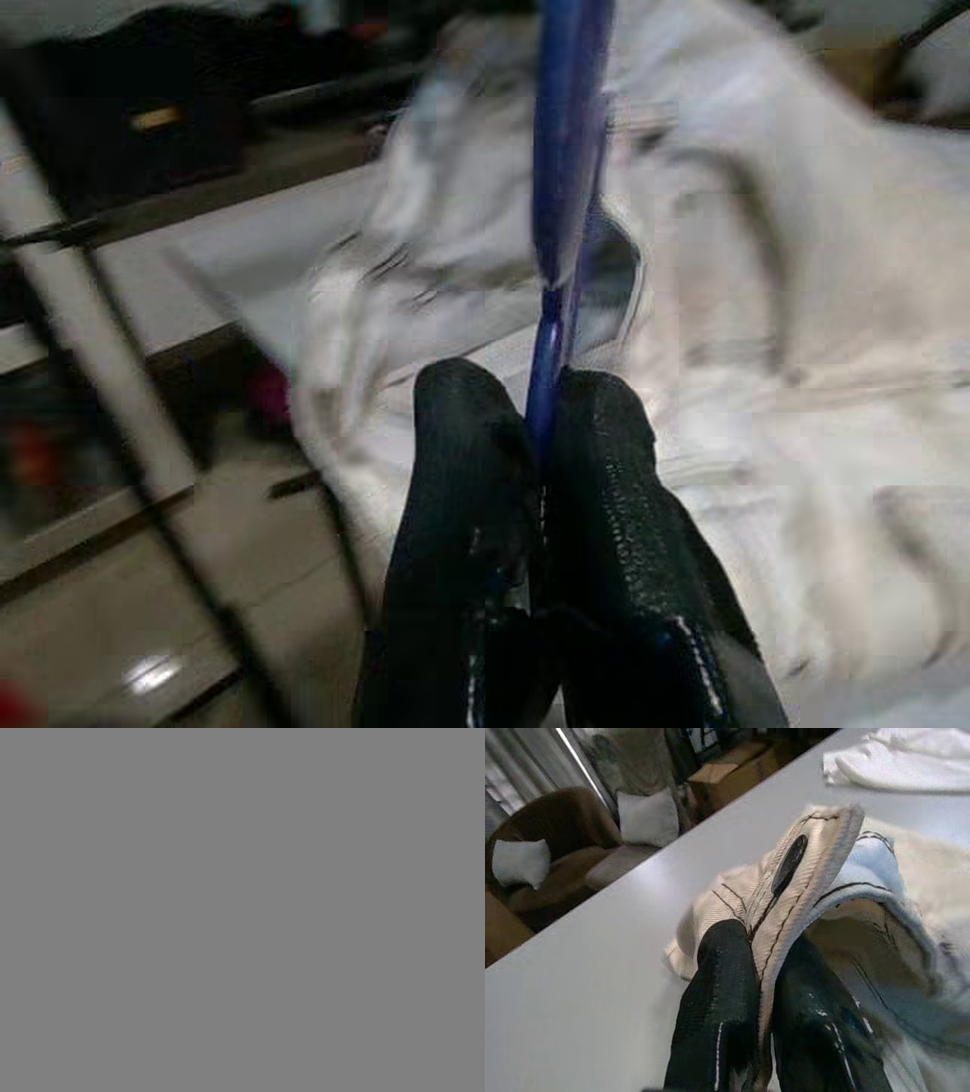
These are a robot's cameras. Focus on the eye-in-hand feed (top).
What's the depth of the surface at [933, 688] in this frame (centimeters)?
20.3 centimeters
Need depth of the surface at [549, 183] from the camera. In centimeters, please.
7.7 centimeters
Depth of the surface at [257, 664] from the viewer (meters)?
0.899 meters
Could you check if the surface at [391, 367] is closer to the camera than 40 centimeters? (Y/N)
Y
